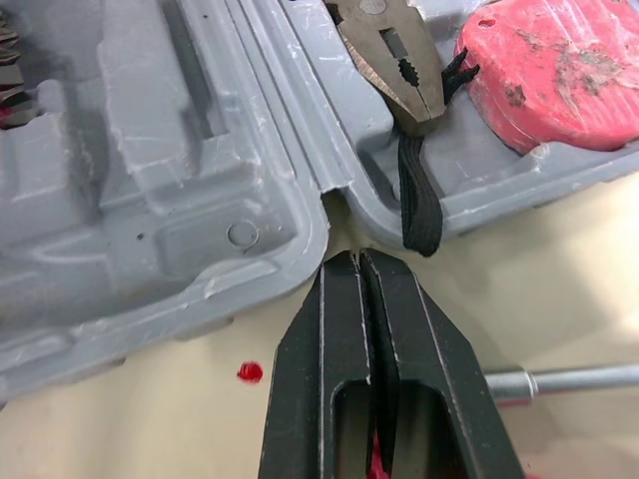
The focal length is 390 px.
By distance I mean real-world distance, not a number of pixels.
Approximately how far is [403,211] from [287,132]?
3.5 centimetres

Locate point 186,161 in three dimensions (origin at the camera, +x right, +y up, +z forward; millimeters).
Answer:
(-33, 19, 98)

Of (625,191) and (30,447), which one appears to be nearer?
(30,447)

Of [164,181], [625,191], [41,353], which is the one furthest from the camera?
[625,191]

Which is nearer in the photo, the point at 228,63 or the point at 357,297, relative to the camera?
the point at 357,297

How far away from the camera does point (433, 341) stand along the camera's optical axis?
0.211ft

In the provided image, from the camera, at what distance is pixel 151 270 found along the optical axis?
0.101 m

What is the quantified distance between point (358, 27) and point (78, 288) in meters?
0.105

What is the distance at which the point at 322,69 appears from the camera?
109 millimetres

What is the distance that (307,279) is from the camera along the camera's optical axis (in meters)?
0.084

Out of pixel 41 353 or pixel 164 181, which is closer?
pixel 41 353

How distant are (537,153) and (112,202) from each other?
0.371 feet

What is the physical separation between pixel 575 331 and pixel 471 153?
0.189 ft

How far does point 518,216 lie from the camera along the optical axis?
0.112 m

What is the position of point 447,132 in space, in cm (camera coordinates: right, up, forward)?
(3.9, 3.2, 11.8)

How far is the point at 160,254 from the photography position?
102 millimetres

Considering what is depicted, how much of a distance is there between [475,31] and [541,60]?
0.067 feet

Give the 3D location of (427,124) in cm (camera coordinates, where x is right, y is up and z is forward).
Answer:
(3.0, 3.1, 10.6)

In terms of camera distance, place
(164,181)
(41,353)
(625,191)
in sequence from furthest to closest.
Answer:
(625,191), (164,181), (41,353)

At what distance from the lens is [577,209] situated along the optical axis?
115mm

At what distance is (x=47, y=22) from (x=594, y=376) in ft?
0.620

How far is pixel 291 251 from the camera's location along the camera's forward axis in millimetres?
85

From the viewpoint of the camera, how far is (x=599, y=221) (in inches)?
4.53
